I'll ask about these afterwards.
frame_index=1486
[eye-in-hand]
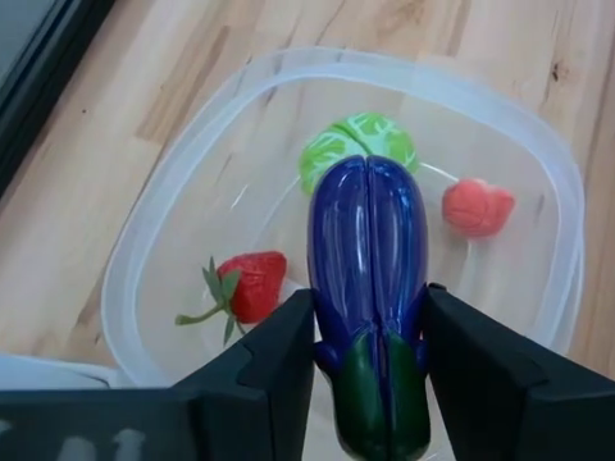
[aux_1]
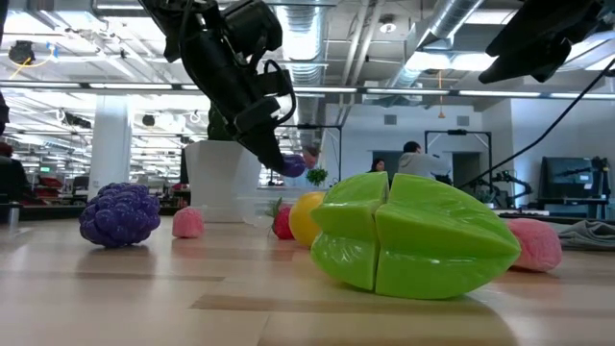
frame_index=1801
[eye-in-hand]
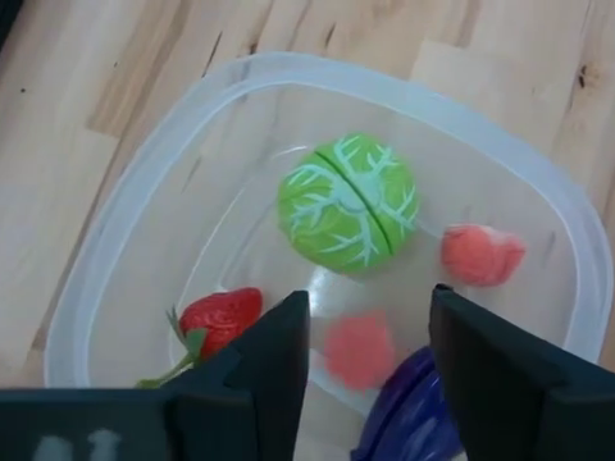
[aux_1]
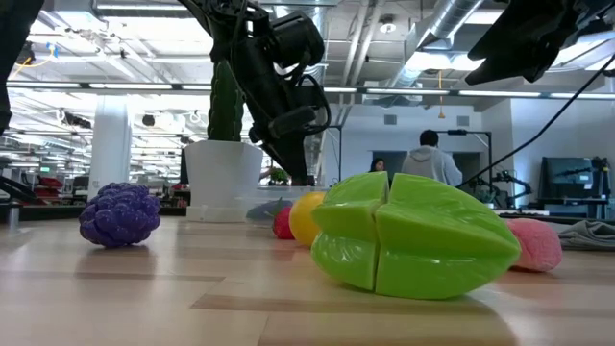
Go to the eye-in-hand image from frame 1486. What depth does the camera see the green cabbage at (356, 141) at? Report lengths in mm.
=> Roughly 169 millimeters from the viewpoint.
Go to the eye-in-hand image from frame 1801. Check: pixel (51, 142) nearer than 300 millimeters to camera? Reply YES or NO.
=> YES
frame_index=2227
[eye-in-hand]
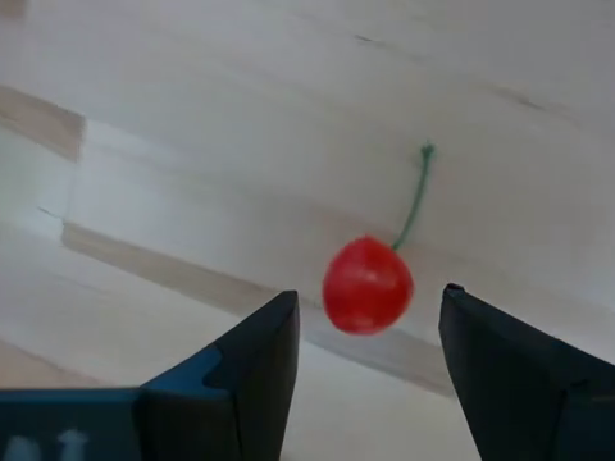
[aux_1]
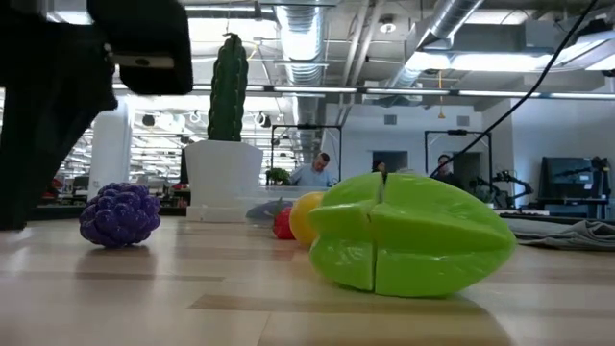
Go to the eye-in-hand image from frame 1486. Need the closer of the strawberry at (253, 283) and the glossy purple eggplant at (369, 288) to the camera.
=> That's the glossy purple eggplant.
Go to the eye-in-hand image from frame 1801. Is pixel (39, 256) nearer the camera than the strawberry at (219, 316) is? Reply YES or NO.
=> NO
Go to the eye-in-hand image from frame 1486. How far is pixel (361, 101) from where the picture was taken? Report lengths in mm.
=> About 233 millimeters.
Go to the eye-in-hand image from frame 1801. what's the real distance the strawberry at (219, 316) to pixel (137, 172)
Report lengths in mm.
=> About 63 millimeters.
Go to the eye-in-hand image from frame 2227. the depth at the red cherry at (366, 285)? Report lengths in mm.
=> Roughly 106 millimeters from the viewpoint.
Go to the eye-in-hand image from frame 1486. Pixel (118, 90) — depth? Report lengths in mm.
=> The depth is 280 millimeters.
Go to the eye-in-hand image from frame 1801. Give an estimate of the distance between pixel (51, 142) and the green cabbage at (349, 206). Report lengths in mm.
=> It's about 179 millimeters.
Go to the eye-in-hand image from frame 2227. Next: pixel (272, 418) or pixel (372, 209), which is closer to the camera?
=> I'd say pixel (272, 418).
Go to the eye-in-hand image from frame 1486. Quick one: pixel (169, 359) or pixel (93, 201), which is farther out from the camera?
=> That's pixel (93, 201).
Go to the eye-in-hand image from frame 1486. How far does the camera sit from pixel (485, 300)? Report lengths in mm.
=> I'd say 182 millimeters.
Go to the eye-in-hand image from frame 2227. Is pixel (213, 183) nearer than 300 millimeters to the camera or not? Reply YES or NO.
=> YES
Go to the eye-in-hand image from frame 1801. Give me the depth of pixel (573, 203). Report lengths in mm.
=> Maybe 129 millimeters.
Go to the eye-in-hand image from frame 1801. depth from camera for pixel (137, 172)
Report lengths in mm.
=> Approximately 161 millimeters.
